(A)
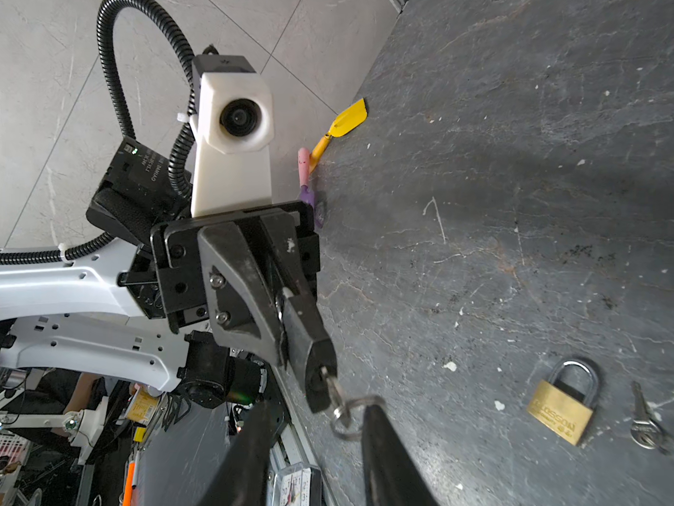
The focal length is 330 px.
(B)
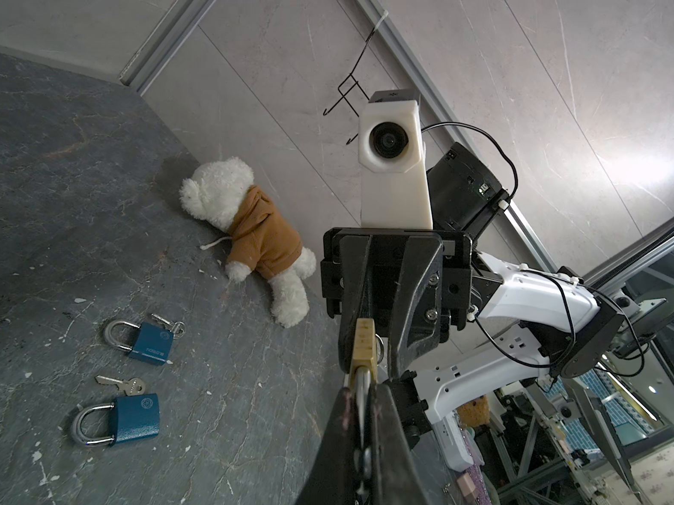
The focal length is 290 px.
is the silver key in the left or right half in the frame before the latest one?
right
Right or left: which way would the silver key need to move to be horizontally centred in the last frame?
right
